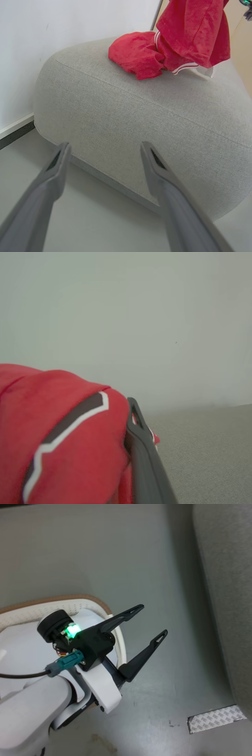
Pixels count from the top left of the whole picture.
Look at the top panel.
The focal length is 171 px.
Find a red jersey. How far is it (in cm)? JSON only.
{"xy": [192, 32], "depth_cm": 29.4}
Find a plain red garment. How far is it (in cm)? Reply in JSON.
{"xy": [134, 56], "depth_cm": 33.8}
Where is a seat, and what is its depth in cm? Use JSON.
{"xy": [157, 126], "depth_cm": 33.2}
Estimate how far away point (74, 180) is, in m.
0.54
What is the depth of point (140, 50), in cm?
33.8
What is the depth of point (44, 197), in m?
0.07
